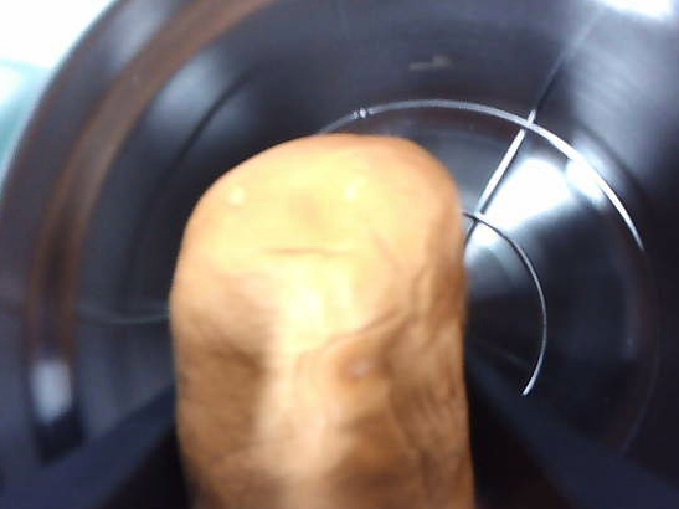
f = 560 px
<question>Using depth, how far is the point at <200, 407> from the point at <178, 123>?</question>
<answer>About 2.0 inches, straight-line.</answer>
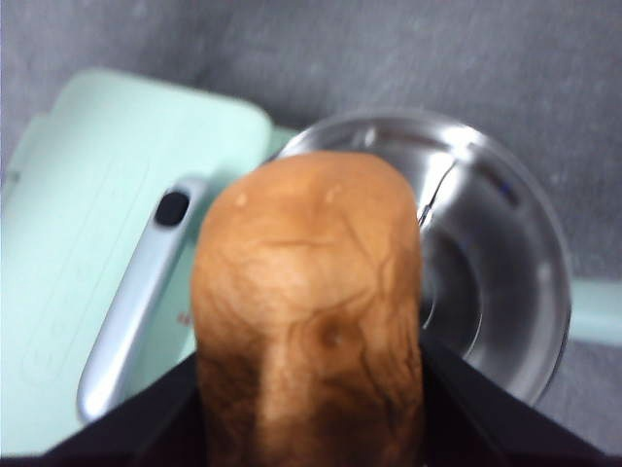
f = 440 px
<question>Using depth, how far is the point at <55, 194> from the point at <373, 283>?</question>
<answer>About 10.8 inches, straight-line.</answer>
